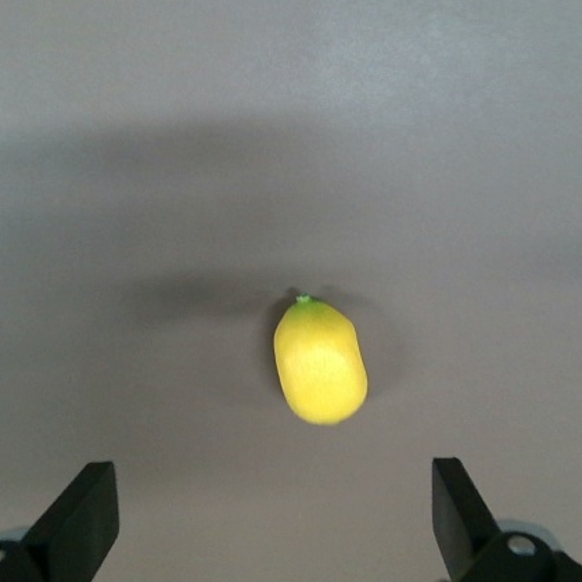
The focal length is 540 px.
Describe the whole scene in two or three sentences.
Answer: A single yellow, lemon-like fruit with a green tip lies on a plain grey surface, with soft shadows around it. Two black gripper fingers reach in from the bottom left and bottom right corners.
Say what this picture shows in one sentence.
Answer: The picture shows a yellow fruit that looks like a lemon on a bare grey surface, seen from above a black two-fingered gripper.
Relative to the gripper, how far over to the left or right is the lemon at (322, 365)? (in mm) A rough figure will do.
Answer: Right 20 mm.
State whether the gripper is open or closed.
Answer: Open, with its fingers spread apart
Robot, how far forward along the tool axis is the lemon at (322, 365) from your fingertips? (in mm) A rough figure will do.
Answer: 180 mm.
